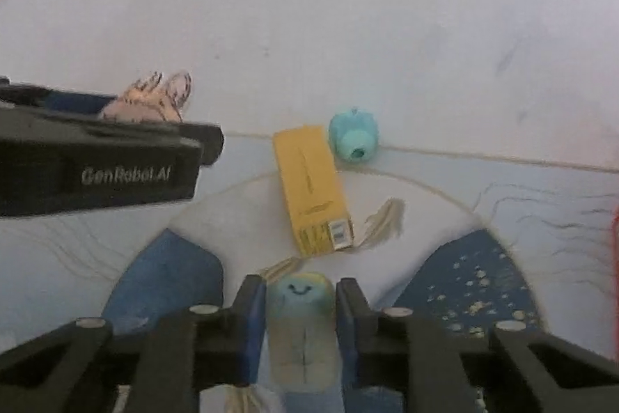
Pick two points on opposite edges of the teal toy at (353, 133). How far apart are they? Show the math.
True span ≈ 3.5 cm
Endpoints: (353, 109), (353, 164)
Span in pixels = 164 − 109 = 55 px
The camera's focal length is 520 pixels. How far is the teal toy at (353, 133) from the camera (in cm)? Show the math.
Distance from the camera = focal length × true span / span in pixels = 520 × 3.5 / 55 = 33.1 cm
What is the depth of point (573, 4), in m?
0.419
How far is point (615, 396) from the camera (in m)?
0.060
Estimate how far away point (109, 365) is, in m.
0.082
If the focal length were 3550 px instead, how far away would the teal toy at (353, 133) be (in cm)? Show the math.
Distance from the camera = focal length × true span / span in pixels = 3550 × 3.5 / 55 = 225.9 cm
